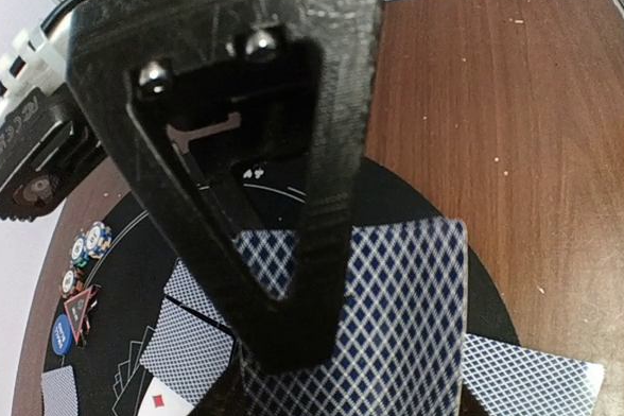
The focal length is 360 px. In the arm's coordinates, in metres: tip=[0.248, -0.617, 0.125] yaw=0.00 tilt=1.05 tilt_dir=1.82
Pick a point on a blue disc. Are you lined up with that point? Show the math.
Blue disc: at (62, 335)
Going straight down, the gripper lands at: (340, 367)
Offset right in the picture ≈ -0.373 m
Offset up in the picture ≈ 0.006 m
Picture right, in the arm's axes = (cos(yaw), sin(yaw)) = (cos(0.00), sin(0.00)) = (1.000, 0.000)
Picture up, in the arm's axes = (-sin(yaw), cos(yaw)) = (0.000, 1.000)
Move = offset right * picture right + offset up * picture up = -0.373 * (1.000, 0.000) + 0.006 * (0.000, 1.000) = (-0.373, 0.006) m
Goal = tip + move = (0.248, -0.617) + (-0.373, 0.006) = (-0.125, -0.611) m
Distance to move = sqrt((-0.373)^2 + 0.006^2) = 0.373 m
Lined up (within 0.02 m)? 0.373 >= 0.02, so no
